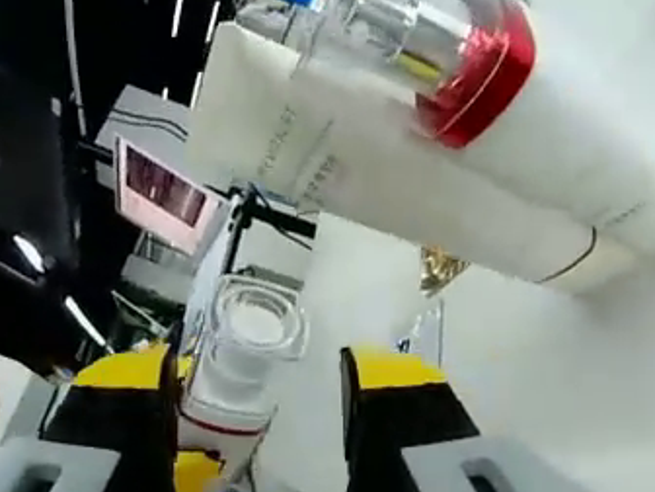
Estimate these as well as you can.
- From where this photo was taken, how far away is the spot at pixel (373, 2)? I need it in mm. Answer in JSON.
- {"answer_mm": 79}
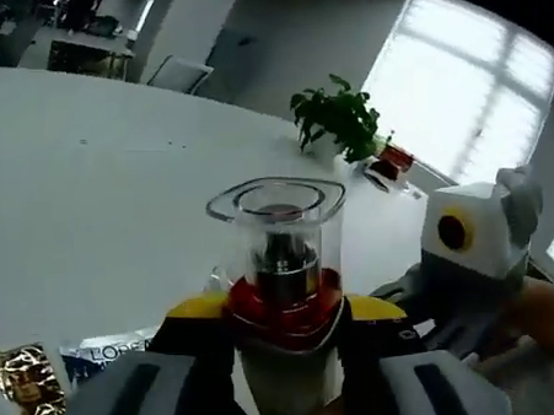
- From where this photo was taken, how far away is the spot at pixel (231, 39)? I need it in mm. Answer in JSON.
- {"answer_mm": 2974}
